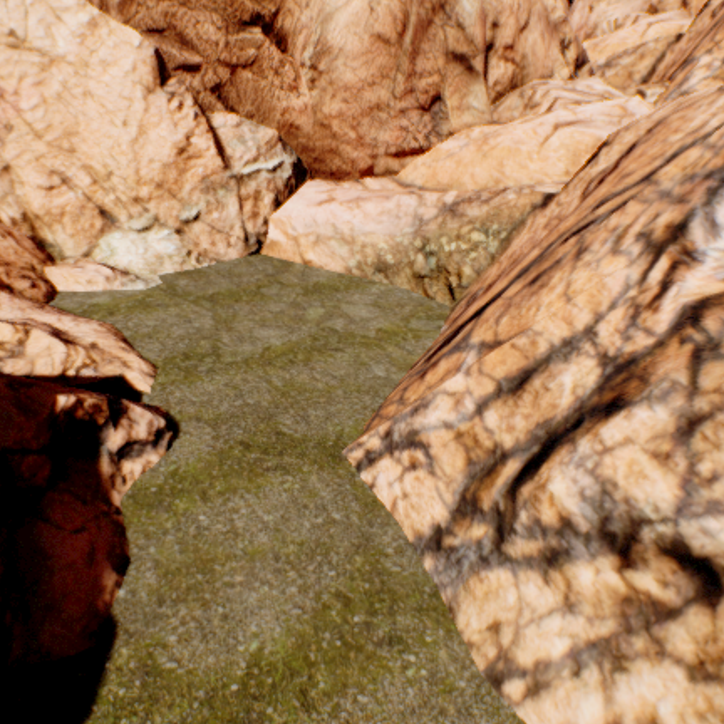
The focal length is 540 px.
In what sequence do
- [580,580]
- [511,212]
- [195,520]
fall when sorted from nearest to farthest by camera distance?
[580,580], [195,520], [511,212]

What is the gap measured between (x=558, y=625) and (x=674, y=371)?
9.30 feet

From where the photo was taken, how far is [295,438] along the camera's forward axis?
9.10m

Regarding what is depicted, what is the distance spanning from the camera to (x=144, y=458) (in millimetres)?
7848

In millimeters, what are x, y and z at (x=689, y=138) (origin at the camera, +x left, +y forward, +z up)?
(-4904, 8608, 3392)

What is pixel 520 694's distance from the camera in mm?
5807

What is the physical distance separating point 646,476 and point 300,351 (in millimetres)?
7787

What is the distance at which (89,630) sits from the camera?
18.2 ft

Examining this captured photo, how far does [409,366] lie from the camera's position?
1191 centimetres

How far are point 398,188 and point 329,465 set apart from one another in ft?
43.3

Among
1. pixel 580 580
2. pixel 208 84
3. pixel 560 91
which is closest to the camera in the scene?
pixel 580 580

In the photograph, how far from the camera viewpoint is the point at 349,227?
1600 centimetres

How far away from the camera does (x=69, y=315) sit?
35.8ft

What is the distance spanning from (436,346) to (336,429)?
2.97m

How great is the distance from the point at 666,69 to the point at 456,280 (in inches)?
1094

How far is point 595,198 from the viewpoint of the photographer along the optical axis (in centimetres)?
971

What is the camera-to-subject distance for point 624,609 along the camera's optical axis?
5.32m

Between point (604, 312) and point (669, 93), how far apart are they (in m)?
25.6

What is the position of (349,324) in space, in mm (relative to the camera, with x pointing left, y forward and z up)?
(371, 13269, 932)

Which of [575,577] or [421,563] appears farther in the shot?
[421,563]

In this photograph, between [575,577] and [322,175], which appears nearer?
[575,577]

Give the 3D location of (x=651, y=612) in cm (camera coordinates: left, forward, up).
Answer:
(-257, 511, -226)
